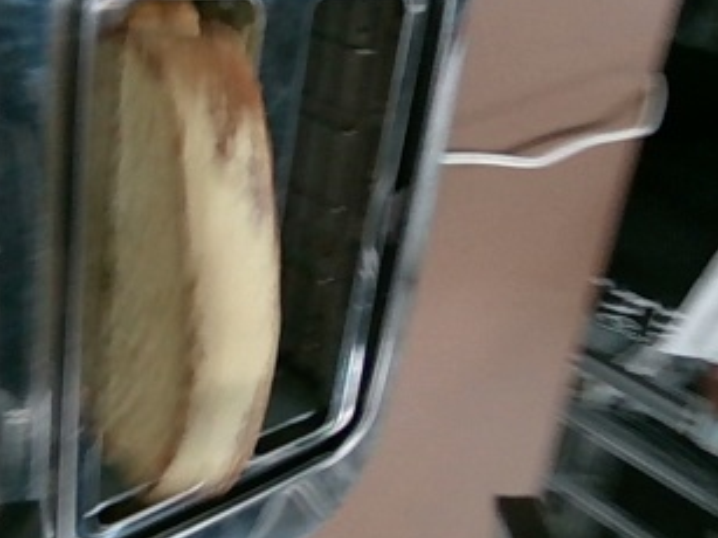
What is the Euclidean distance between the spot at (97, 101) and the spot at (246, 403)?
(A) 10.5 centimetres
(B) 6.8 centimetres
B
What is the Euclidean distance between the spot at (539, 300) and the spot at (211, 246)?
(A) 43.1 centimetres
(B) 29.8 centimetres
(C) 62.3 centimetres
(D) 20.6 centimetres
C
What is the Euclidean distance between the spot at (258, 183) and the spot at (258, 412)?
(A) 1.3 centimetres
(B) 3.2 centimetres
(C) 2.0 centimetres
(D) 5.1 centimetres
D
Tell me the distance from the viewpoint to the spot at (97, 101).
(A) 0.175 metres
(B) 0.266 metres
A
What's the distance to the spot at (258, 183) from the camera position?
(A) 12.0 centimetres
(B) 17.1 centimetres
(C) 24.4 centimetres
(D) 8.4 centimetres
B
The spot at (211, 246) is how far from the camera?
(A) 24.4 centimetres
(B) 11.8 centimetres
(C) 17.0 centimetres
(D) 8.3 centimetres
C
